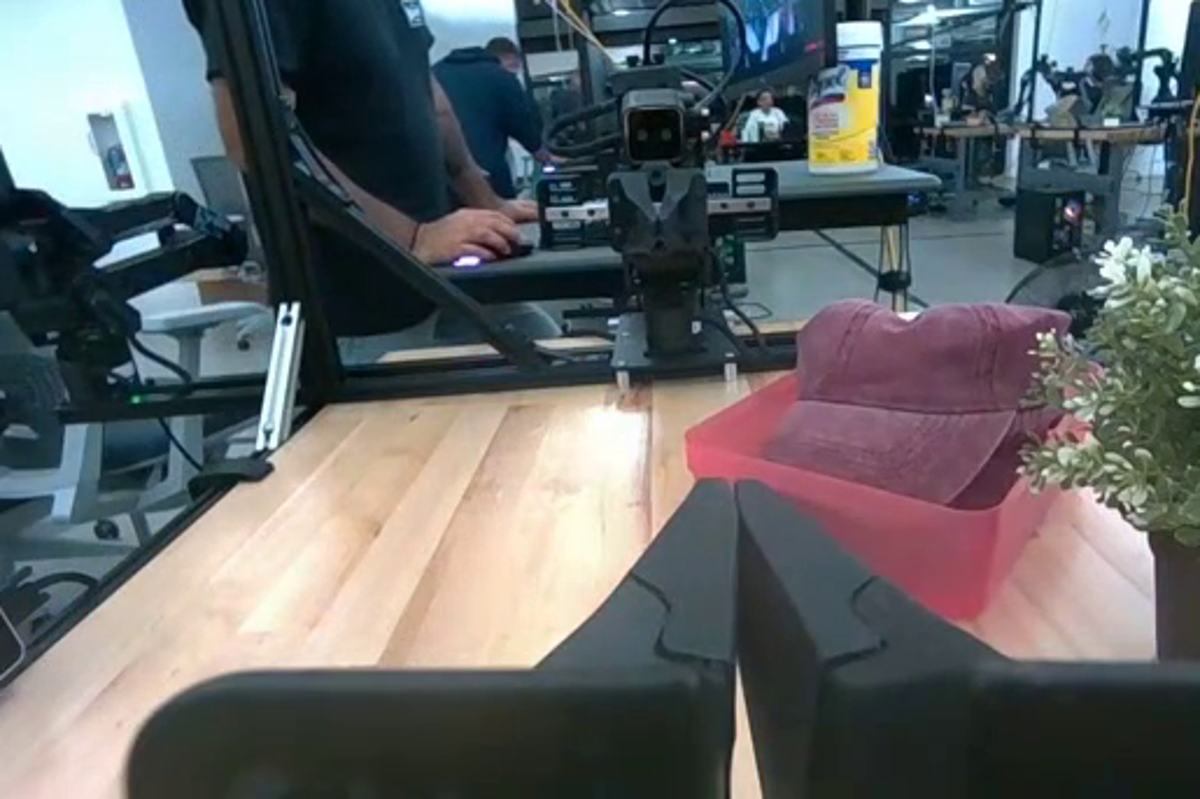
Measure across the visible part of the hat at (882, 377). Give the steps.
True span ~ 13.6 cm
Endpoints: (799, 356), (1018, 413)
Span in the image = sqrt((1018 - 799)**2 + (413 - 356)**2) = 226 px
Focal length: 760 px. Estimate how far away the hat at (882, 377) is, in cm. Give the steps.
Depth = focal length * true span / span in the image = 760 * 13.6 / 226 = 45.7 cm
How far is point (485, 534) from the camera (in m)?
0.499
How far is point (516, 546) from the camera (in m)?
0.483
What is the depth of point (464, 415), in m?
0.711
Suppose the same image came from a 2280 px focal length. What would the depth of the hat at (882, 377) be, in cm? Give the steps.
Depth = focal length * true span / span in the image = 2280 * 13.6 / 226 = 137.2 cm
